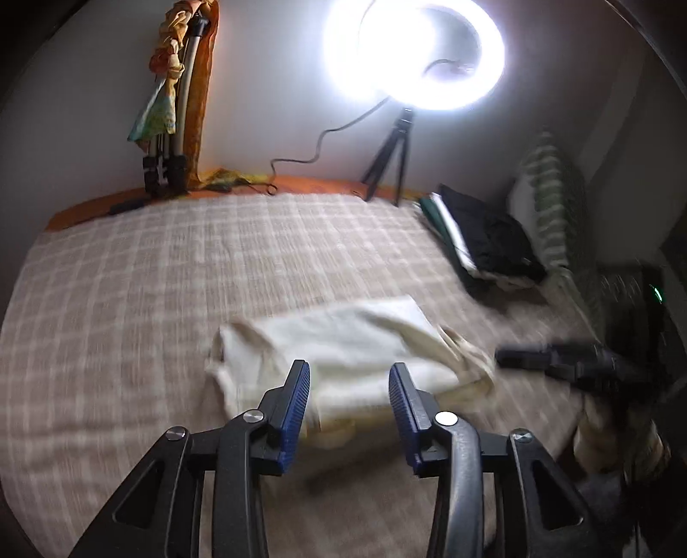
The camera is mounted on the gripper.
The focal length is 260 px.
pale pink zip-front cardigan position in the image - Pale pink zip-front cardigan not found.
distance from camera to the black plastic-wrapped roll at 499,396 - Not in this picture.
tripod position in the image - 404,122
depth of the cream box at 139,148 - No cream box in this image.
